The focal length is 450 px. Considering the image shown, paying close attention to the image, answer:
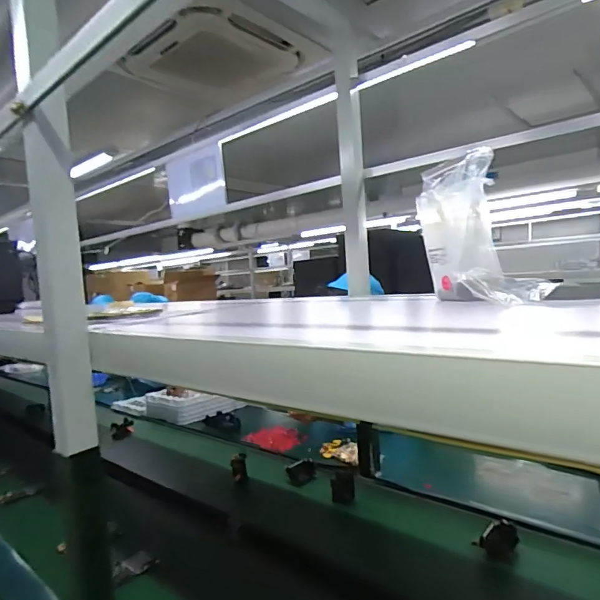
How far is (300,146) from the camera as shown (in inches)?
62.32

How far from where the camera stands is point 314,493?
1.107 meters

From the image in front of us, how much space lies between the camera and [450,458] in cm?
122.0

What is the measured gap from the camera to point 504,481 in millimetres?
1045

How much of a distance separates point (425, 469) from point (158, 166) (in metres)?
1.562

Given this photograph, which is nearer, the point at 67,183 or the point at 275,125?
the point at 67,183

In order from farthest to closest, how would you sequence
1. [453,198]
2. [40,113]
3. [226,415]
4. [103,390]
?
[103,390], [226,415], [453,198], [40,113]

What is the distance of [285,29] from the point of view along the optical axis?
214.6cm

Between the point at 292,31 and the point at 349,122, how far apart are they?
1.408 m

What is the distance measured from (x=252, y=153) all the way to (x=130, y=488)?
105.0 cm

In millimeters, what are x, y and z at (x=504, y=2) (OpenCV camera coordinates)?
(442, -643, 976)

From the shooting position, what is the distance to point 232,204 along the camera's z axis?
140.1 centimetres

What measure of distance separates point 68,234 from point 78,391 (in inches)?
7.73

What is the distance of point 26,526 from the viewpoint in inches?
46.25

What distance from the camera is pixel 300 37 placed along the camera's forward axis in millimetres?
2210

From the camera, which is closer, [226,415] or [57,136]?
[57,136]

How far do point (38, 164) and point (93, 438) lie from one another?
0.355 m

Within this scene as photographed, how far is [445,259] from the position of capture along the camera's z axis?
2.482 feet

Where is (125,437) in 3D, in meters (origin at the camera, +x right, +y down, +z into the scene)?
(-0.638, 0.504, 1.652)

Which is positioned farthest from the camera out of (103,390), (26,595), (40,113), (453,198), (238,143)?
(103,390)

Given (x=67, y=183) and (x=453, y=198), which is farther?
(x=453, y=198)

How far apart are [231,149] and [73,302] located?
980 mm

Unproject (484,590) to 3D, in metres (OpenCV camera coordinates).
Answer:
(0.309, 0.485, 0.753)
